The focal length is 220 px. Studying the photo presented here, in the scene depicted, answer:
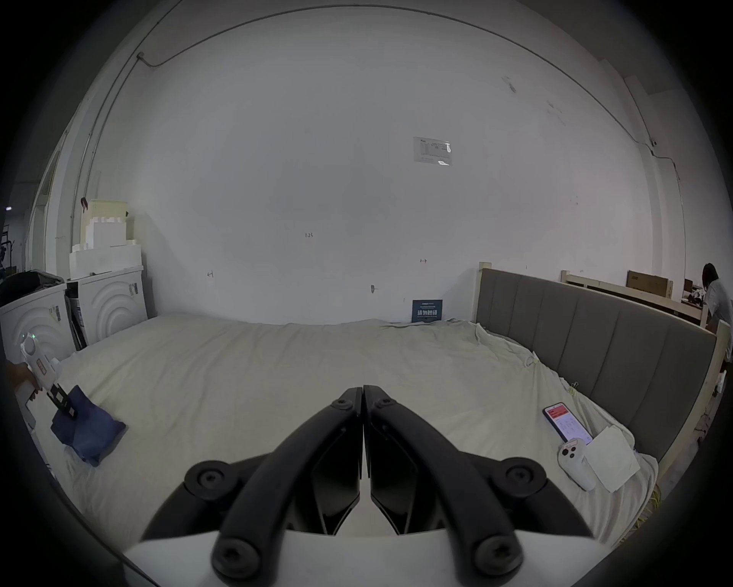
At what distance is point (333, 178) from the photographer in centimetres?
102.6

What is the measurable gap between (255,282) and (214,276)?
0.977 ft

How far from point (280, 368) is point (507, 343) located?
0.831m

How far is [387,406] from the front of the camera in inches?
3.19

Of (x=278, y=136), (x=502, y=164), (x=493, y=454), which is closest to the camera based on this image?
(x=493, y=454)

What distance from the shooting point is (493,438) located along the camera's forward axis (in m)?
0.344

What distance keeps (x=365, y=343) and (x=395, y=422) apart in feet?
2.633

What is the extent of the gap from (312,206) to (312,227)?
0.110 m

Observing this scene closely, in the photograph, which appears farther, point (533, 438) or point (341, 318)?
point (341, 318)

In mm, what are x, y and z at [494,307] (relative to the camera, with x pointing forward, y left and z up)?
(906, -599, -64)

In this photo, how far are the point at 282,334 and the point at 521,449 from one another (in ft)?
3.124

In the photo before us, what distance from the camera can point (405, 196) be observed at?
1061 millimetres

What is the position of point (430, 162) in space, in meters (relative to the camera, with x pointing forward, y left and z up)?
(1.024, -0.348, 0.727)

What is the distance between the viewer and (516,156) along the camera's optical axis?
1.013 metres

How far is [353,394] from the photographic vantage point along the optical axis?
9.9 cm

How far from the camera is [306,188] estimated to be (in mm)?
1029

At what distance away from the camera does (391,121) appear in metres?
0.965

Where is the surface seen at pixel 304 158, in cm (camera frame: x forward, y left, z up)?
(99.4, 33.9, 72.9)

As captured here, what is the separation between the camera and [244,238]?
1063 mm

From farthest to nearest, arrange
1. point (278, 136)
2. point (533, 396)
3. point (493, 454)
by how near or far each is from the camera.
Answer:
point (278, 136), point (533, 396), point (493, 454)

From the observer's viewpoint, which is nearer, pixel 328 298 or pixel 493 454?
pixel 493 454

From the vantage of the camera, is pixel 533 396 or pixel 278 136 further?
pixel 278 136

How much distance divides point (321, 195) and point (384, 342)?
0.793m
